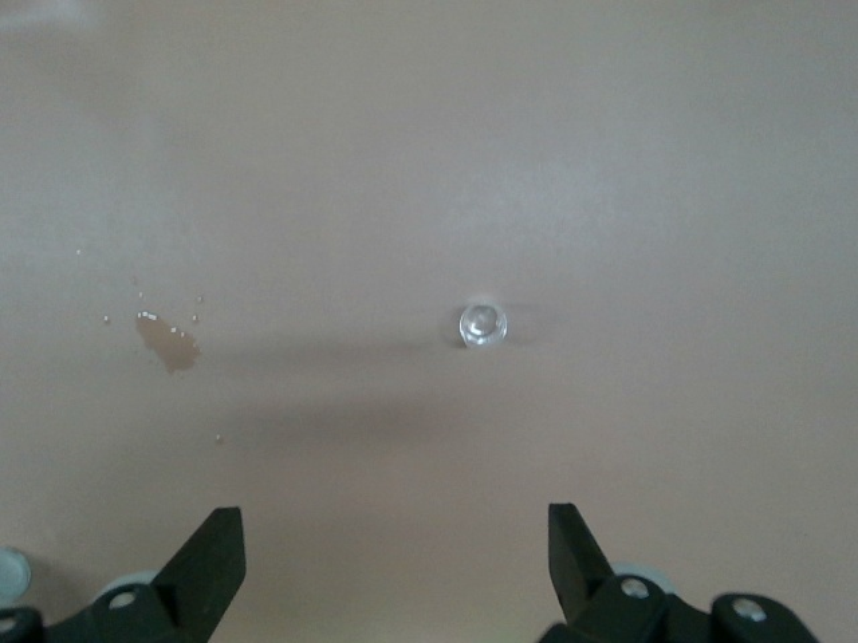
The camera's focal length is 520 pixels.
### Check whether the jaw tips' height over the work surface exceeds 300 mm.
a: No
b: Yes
b

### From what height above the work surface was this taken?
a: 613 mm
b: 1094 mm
a

